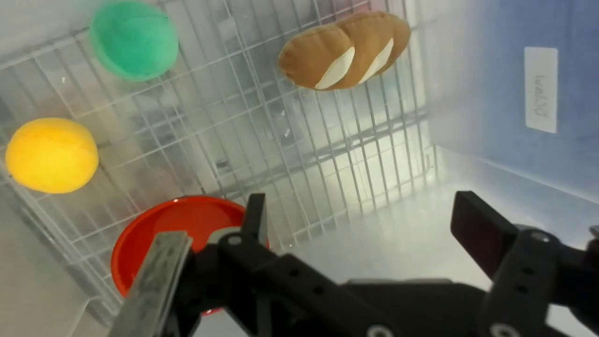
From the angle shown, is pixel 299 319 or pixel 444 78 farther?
pixel 444 78

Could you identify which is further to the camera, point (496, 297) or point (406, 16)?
point (406, 16)

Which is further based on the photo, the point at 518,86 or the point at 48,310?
the point at 48,310

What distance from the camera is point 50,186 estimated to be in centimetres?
29.5

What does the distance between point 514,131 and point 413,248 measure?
0.838ft

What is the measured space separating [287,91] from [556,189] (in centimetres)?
27.0

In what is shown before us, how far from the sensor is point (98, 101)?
1.068 ft

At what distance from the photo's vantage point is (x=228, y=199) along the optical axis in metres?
0.407

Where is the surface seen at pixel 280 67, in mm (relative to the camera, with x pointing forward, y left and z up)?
(330, 19, 99)

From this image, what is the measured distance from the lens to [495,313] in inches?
2.89

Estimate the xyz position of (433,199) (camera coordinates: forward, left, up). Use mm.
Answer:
(498, -193, -43)

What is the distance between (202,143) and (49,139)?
0.134 m

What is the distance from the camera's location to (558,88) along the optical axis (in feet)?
0.862

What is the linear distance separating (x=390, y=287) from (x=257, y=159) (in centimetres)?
31.4

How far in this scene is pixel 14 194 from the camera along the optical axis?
337mm

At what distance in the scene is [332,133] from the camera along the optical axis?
41.0 centimetres

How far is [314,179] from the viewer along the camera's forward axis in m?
0.429

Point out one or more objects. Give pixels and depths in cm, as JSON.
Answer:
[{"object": "red bowl", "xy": [197, 217], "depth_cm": 38.0}, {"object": "bin", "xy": [496, 94], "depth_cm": 32.1}, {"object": "pale label", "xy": [541, 89], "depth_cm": 27.7}]
